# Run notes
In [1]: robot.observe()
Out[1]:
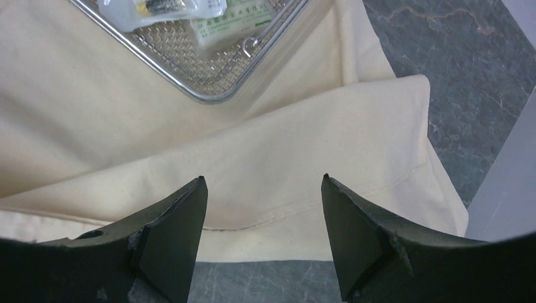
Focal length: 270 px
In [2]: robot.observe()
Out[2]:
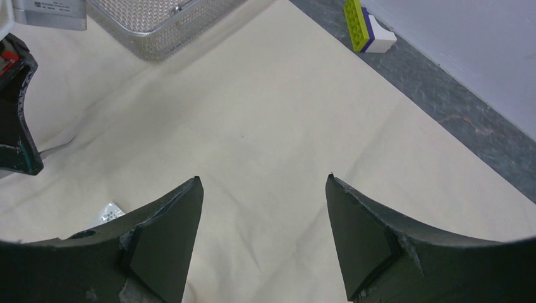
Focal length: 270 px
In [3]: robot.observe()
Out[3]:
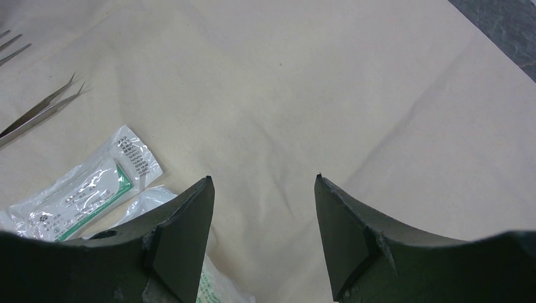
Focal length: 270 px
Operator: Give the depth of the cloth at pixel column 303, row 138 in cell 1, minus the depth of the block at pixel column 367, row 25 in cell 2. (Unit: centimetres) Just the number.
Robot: -13.4
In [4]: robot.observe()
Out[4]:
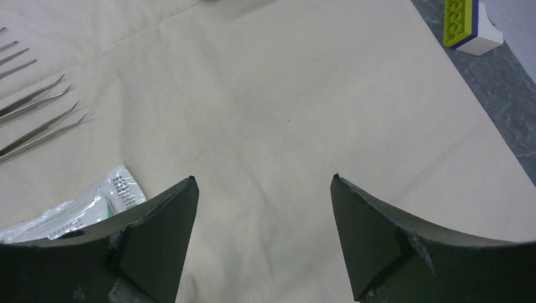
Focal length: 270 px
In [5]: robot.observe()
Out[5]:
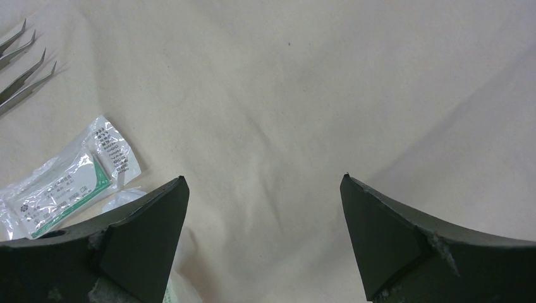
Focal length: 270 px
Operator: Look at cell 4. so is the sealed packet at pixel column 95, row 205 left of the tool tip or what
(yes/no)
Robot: Yes
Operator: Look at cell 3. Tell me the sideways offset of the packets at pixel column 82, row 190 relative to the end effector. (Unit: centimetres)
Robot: left: 15.8
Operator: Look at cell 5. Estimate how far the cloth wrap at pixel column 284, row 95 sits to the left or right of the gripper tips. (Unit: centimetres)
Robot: right: 1.7
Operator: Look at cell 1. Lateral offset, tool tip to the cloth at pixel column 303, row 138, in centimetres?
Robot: right: 4.1
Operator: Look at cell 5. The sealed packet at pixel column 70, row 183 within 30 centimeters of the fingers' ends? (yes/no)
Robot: Yes
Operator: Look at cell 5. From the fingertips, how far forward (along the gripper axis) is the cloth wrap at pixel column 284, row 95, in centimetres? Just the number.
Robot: 10.6
